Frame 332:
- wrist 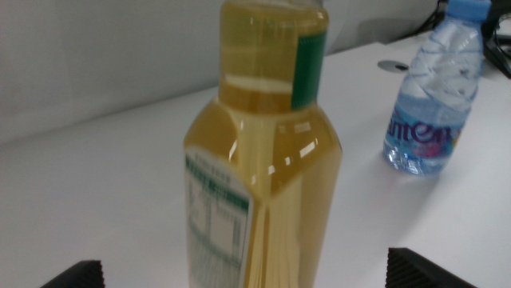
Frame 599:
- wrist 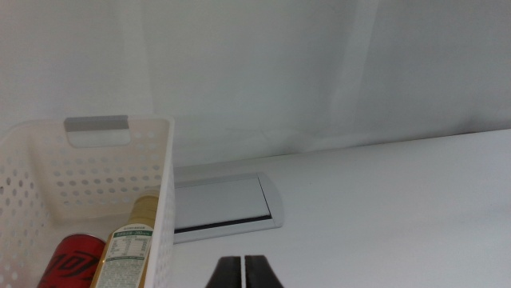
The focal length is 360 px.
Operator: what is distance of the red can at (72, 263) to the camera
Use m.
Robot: 0.329m
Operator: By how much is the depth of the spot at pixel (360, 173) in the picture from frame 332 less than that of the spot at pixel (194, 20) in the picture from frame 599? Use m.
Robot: 0.109m
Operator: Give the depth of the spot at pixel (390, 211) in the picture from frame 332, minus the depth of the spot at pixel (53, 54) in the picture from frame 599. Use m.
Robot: -0.130m
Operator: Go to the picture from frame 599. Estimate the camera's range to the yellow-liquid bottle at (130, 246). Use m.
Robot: 0.341m
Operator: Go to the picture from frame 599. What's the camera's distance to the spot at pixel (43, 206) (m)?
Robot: 0.427m
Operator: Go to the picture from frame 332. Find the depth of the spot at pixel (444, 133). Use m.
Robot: 0.318m
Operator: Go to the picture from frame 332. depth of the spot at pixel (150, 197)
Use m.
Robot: 0.279m
